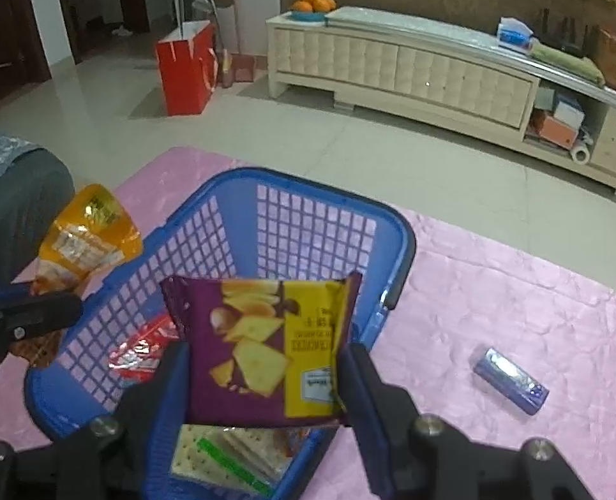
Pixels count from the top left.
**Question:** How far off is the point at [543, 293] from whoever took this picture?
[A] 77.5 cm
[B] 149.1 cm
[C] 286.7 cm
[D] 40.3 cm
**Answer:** [D]

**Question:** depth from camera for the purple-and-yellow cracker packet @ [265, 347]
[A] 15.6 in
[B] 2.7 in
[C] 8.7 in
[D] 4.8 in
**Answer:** [D]

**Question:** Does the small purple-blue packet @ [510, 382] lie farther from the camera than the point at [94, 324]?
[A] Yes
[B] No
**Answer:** [A]

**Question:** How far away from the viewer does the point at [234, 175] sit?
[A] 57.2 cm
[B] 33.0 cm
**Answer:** [B]

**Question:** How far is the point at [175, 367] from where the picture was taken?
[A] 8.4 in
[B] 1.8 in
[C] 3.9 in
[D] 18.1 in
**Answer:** [C]

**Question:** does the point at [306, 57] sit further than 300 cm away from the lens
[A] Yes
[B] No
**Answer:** [B]

